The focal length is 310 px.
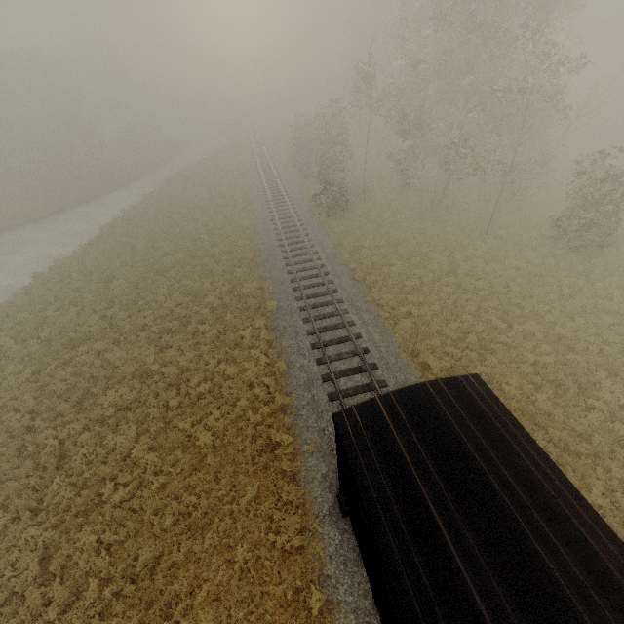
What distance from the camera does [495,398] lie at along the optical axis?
6.58 meters

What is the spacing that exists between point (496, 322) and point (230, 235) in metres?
21.1

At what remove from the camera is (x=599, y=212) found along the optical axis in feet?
61.3

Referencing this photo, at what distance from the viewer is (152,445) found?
40.3ft

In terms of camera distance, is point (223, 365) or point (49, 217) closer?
point (223, 365)

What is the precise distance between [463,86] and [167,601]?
28.5 metres

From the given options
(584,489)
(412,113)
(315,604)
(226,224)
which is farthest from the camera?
(226,224)

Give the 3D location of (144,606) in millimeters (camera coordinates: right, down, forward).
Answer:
(-4509, 7954, 8414)

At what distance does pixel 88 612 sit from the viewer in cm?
846

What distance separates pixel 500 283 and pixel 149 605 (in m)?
20.4

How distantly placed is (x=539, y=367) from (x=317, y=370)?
932 centimetres

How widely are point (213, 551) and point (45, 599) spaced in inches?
184

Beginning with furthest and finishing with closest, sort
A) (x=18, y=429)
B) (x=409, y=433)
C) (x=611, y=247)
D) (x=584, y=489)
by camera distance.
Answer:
1. (x=611, y=247)
2. (x=18, y=429)
3. (x=584, y=489)
4. (x=409, y=433)

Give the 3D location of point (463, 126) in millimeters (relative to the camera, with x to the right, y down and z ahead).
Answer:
(11063, -13553, 22766)

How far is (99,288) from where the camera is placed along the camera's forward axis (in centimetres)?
2170

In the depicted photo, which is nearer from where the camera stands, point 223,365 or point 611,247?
point 223,365

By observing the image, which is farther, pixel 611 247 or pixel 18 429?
pixel 611 247

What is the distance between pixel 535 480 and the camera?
17.1 ft

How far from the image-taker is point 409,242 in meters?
22.8

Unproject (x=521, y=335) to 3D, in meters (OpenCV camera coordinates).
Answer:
(9.95, 1.14, 14.84)

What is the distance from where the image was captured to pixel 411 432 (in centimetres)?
591
